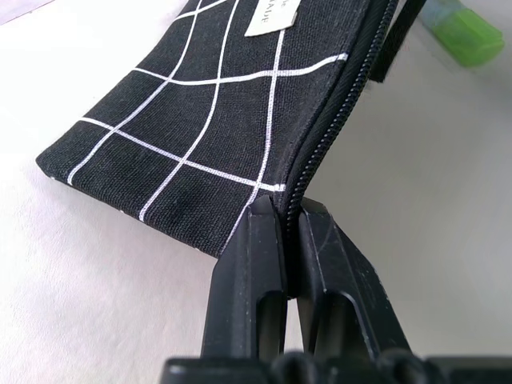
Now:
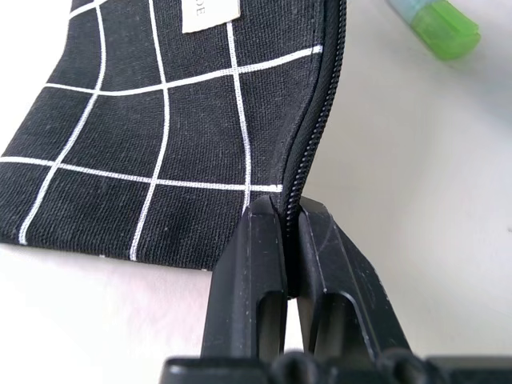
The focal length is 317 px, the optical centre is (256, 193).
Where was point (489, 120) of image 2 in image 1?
[510, 124]
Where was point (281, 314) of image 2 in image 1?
on the gripper
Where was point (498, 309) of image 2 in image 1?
out of view
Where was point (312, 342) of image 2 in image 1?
on the gripper
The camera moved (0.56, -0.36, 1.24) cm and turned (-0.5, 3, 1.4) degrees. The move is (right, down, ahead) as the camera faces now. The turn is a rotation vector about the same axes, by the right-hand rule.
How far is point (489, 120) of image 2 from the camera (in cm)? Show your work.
Same point in image 1: (510, 124)
Lens distortion: small
Without the rotation = (510, 124) rotated by (0.5, -3, -1.4) degrees = (483, 118)
Disparity in x = 483 - 489 = -6 px, too small to triangulate
Depth ≈ 16.1 cm
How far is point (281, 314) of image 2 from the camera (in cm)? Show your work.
Same point in image 1: it moves with the camera, so can't triangulate
Depth ≈ 6.3 cm
